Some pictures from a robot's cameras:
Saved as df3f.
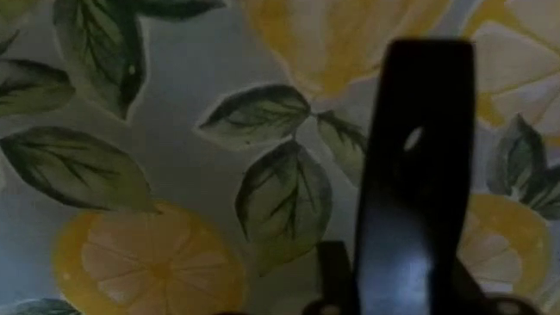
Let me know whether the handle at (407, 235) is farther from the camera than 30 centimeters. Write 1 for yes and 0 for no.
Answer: 0
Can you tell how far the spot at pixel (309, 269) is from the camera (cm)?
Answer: about 26.8 centimeters
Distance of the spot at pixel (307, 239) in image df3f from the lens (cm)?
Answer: about 25.8 centimeters
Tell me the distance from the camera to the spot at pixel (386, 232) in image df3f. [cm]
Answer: about 13.6 centimeters
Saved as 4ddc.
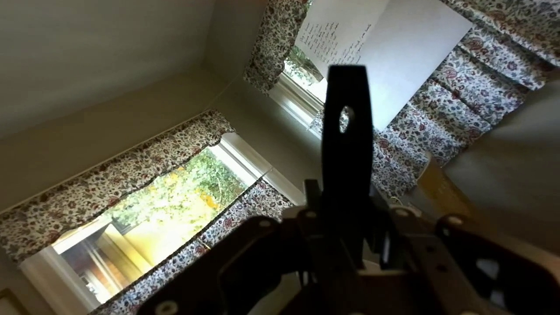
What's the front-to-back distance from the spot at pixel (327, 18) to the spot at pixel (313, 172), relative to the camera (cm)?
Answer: about 43.9 centimeters
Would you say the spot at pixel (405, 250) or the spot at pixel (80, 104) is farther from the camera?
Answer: the spot at pixel (80, 104)
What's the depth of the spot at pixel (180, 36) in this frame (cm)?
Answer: about 217.0 centimeters
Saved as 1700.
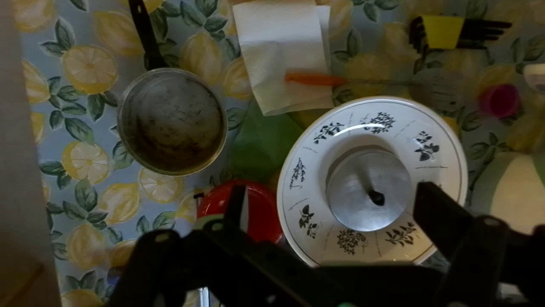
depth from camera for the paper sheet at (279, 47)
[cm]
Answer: about 50.9 centimeters
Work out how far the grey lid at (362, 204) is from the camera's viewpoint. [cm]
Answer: about 53.7 centimeters
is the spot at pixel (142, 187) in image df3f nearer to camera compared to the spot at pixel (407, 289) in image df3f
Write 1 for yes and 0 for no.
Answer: 0
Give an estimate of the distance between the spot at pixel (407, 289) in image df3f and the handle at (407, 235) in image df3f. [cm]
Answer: about 1.3 centimeters
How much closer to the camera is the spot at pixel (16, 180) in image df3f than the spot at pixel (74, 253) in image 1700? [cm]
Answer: 34.3 centimeters
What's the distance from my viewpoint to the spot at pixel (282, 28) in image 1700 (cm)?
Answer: about 49.7 centimeters
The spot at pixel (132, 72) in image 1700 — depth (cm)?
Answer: about 50.1 centimeters
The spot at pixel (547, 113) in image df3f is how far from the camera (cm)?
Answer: about 22.9 centimeters
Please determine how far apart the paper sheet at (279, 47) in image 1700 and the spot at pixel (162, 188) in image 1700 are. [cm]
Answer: about 32.2 centimeters
